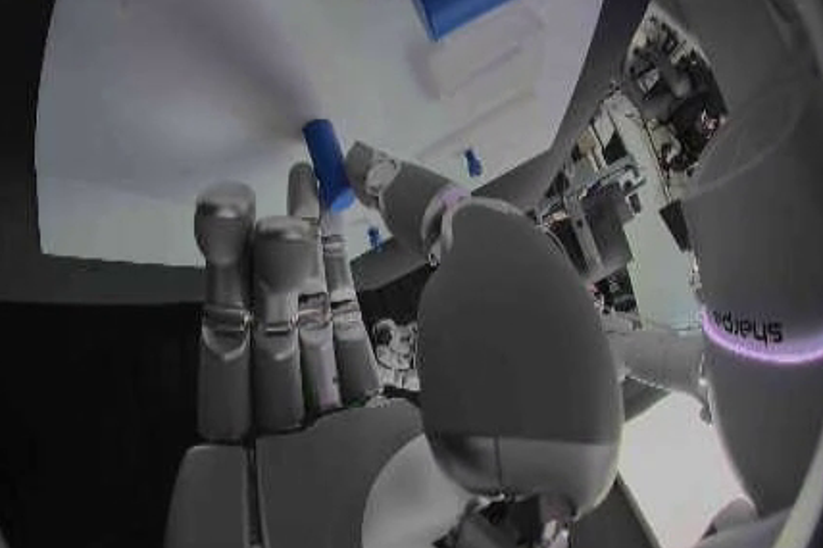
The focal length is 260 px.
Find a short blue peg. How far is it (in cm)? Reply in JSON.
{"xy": [325, 164], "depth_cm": 12.0}
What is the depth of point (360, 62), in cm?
11.5
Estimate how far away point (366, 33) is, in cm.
10.1
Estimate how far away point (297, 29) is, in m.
0.088
